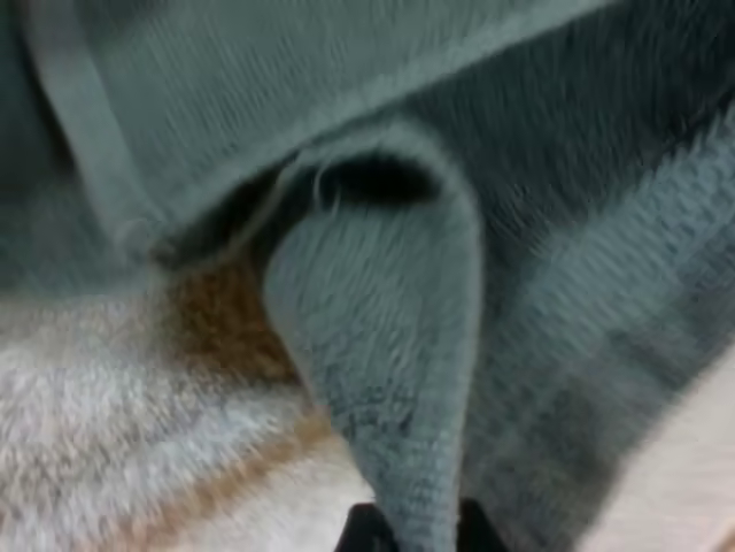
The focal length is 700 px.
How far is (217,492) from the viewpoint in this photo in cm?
21.0

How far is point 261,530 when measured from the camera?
0.216 m

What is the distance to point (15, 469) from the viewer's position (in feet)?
0.838
